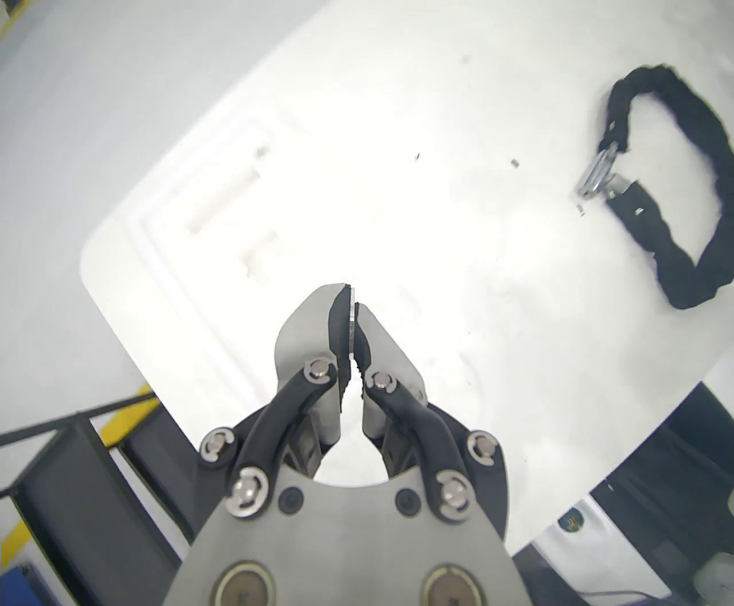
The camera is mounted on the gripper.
- Report the point-to-point distance between the surface at x=356, y=41 and the surface at x=373, y=117. Use a full sentence.
- Between the surface at x=356, y=41 and the surface at x=373, y=117, the distance is 0.105 m.
- How far is the surface at x=409, y=262 from the surface at x=590, y=36? Use a full sentence.
- The estimated distance from the surface at x=590, y=36 to the surface at x=409, y=262 is 0.341 m.
- Seen from the camera, which is farther off, the surface at x=257, y=55 or the surface at x=409, y=262? Use a full sentence.
- For the surface at x=257, y=55 versus the surface at x=409, y=262, the deeper object is the surface at x=257, y=55.
- What distance separates the surface at x=555, y=116 from the camera? Use a full sentence.
- In camera coordinates, the surface at x=555, y=116 has a depth of 0.275 m.
- I'd like the distance from the camera to the surface at x=356, y=41. Use a full sentence.
- The distance between the lens and the surface at x=356, y=41 is 0.308 m.
- What's the depth of the surface at x=590, y=36 in this frame? Use a full sentence.
- The z-distance from the camera to the surface at x=590, y=36 is 0.273 m.
- Depth estimate for the surface at x=373, y=117, please. Use a full sentence.
- Measured from the camera, the surface at x=373, y=117 is 0.300 m away.
